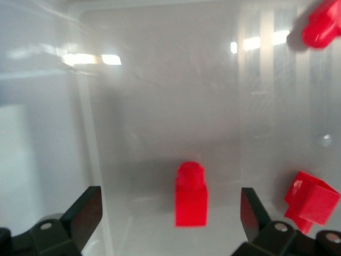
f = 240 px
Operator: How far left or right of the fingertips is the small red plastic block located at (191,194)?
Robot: That's 15mm right.
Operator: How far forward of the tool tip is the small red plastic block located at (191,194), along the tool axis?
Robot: The small red plastic block located at (191,194): 55mm.
